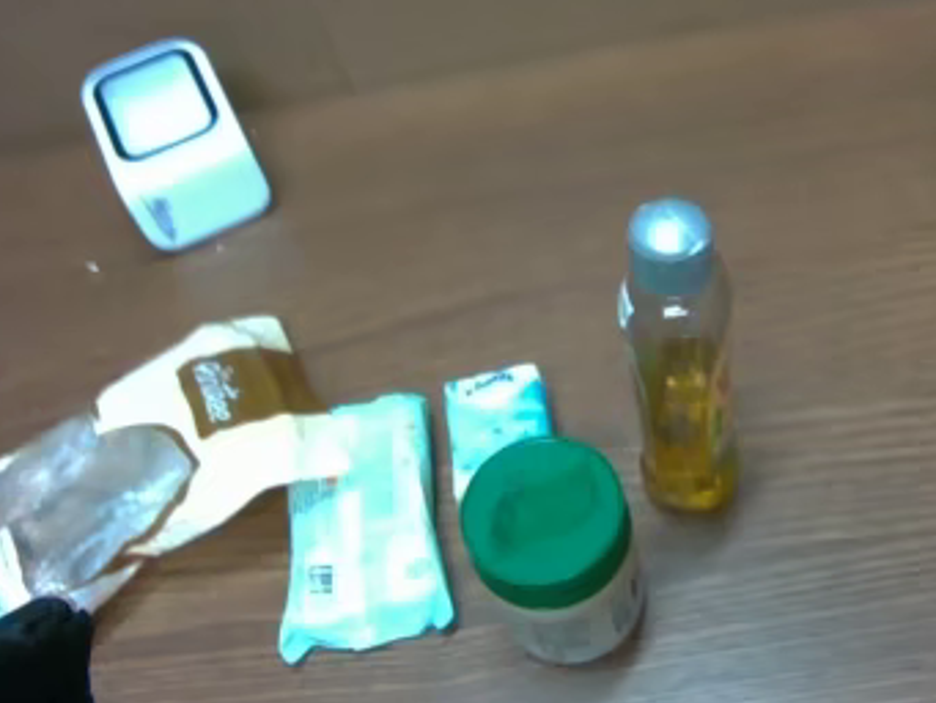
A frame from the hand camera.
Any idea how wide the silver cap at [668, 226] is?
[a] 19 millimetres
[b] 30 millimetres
[b] 30 millimetres
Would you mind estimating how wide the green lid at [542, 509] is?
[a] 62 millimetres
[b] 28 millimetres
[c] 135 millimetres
[a] 62 millimetres
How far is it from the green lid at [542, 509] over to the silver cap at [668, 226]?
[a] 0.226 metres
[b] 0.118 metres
[b] 0.118 metres
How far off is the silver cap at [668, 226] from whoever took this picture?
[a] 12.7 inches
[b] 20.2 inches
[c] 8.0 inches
[a] 12.7 inches
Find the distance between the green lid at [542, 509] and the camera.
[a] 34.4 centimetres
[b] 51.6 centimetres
[a] 34.4 centimetres
